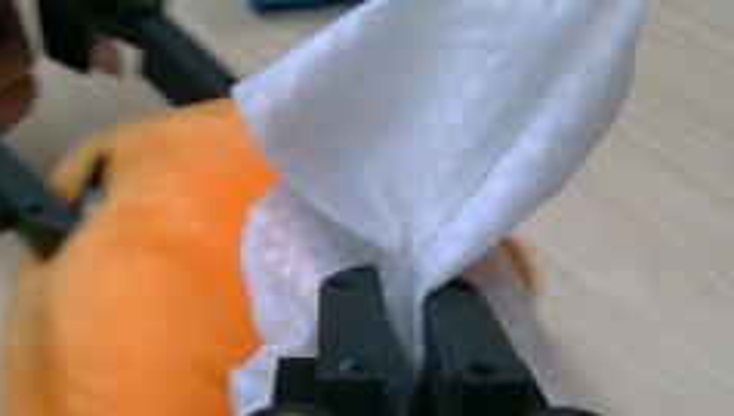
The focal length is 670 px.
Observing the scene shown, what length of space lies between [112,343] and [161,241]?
0.068 feet

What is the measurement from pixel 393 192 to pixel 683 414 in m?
0.131

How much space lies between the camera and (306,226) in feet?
0.362

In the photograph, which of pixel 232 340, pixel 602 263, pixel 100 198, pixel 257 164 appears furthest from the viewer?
pixel 602 263

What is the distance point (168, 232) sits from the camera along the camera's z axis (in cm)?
11.6

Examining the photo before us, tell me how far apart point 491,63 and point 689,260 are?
152mm

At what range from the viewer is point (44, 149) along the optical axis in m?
0.310

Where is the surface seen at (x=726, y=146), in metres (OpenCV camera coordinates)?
(0.132, -0.022, 0.258)

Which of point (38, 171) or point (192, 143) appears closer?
point (192, 143)

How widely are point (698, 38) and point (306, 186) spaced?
0.850ft

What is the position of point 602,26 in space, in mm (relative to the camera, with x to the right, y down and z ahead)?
(35, -27, 104)

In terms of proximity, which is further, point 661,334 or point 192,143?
point 661,334

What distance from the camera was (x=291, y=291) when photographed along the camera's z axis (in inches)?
4.05

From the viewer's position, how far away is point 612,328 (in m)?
0.209

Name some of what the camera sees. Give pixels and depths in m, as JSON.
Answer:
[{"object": "white wipe", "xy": [445, 100], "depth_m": 0.107}]

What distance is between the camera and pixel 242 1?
38.1 cm

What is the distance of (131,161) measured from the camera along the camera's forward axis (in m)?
0.139

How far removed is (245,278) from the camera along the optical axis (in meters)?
0.108
